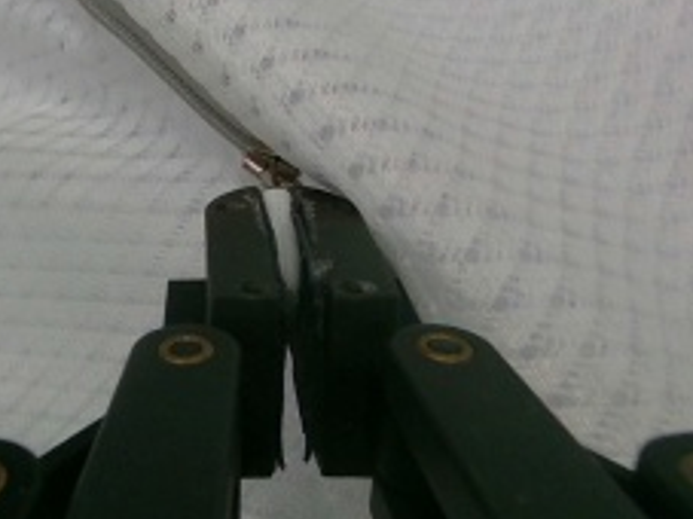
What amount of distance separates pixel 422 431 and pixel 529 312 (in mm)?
50

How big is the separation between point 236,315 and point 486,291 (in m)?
0.041

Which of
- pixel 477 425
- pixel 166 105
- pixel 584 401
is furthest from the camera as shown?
pixel 166 105

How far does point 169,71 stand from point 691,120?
0.096 meters

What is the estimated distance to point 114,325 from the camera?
0.124m

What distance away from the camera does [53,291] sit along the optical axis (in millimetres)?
133

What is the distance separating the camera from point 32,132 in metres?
0.144

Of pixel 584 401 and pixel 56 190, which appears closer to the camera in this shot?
pixel 584 401

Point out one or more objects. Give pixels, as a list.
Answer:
- zipper (102, 13)

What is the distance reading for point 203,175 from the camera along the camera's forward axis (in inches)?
4.95

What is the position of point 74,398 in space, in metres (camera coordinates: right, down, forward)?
(-0.051, 0.026, 0.120)

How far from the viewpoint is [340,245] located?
8.7cm

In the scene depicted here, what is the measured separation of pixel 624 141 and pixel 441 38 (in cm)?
4.0

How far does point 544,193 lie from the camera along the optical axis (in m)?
0.128

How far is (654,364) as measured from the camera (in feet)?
0.388

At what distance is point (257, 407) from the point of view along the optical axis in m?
0.078

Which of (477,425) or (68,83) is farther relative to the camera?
(68,83)

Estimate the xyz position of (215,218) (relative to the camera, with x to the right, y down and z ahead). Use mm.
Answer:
(-19, -6, 92)
